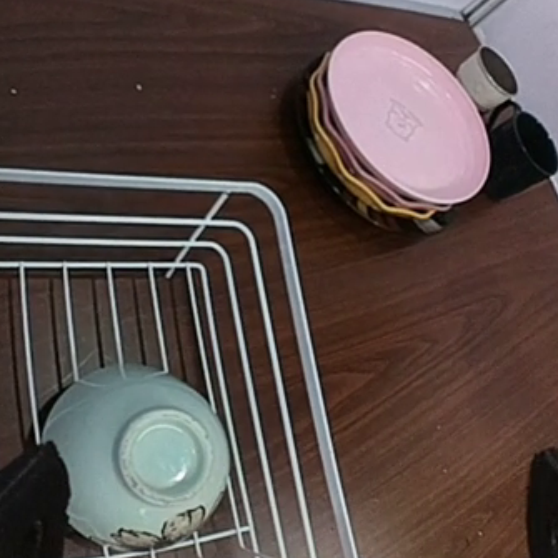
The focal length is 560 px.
Question: I need to know whether the bowl at (140,442) is less than 300mm from the hand's fingertips. Return JSON.
Answer: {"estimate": true}

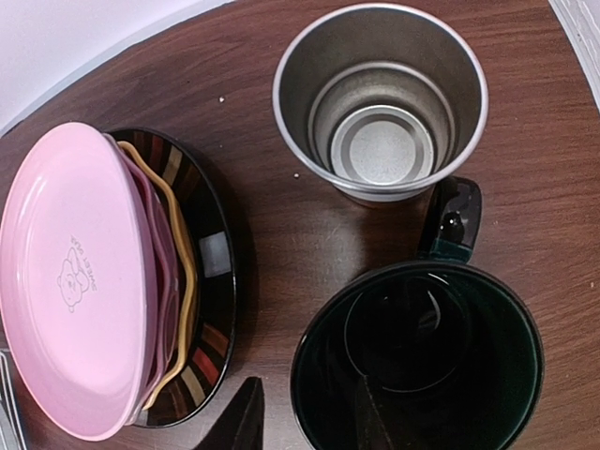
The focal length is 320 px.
Question: I need to know whether the pink plate at (78,271) is less than 100mm from the hand's fingertips. Return JSON.
Answer: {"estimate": false}

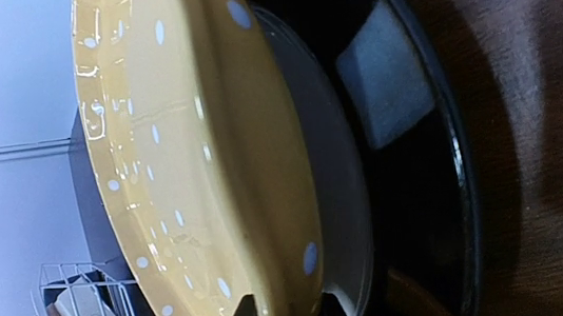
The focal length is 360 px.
Question: I need to know whether the plate at (194,209) is less than 100mm from the hand's fingertips. Return JSON.
Answer: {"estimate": true}

